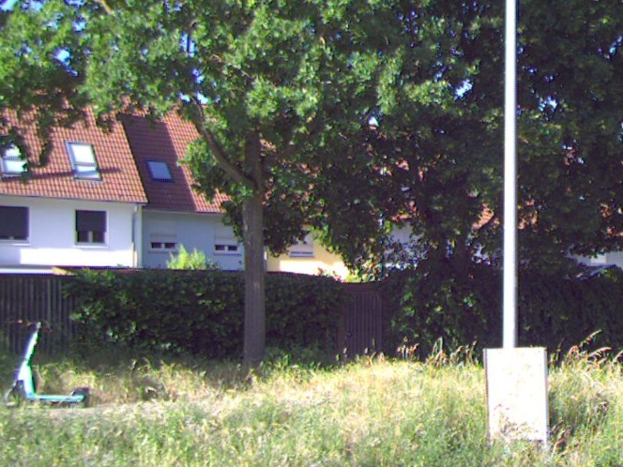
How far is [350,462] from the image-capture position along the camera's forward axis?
807cm

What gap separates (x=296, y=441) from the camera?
8.45m

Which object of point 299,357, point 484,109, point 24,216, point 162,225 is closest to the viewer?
point 299,357

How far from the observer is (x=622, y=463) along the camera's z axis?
8.50 metres

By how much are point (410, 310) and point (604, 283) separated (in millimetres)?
5929

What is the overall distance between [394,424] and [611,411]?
7.16 feet

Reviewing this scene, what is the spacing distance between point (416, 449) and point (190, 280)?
11584 millimetres

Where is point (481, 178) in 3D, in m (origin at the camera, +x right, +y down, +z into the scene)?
(3.14, -0.97, 16.79)

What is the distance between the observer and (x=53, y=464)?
8279 mm

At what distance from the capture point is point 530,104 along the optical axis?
18.9m

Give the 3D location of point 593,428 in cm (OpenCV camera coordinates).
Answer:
(277, 183, 871)

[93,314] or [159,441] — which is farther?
[93,314]

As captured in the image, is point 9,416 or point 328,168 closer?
point 9,416

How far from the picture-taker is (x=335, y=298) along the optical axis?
20.7m

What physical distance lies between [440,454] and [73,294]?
1207 cm

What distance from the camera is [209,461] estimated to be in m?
8.22

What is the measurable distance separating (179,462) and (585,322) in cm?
1692

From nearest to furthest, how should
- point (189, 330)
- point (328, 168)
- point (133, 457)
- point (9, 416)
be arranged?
point (133, 457) < point (9, 416) < point (189, 330) < point (328, 168)

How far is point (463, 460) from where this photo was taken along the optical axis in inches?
317

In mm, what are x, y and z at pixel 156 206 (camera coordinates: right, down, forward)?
(-6261, -1027, 39655)

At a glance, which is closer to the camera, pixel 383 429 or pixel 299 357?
pixel 383 429

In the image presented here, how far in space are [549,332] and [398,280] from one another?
13.9 ft

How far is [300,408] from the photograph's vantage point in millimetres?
9605
